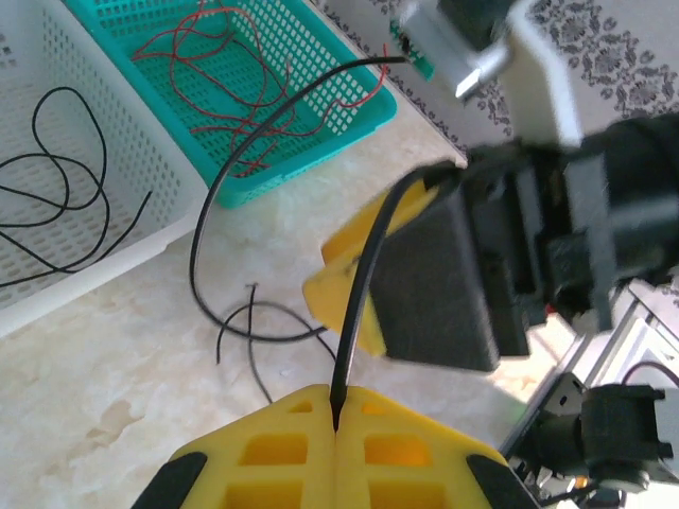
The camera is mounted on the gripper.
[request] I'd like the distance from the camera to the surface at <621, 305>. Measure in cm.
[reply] Estimated at 62.7 cm.
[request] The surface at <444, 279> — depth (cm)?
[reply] About 12.5 cm from the camera.
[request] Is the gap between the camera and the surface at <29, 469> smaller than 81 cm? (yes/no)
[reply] yes
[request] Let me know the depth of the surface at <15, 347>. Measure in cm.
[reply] 36.2 cm.
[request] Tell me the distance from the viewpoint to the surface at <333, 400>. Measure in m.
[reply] 0.084 m or so.
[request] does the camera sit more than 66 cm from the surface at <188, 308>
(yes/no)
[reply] no
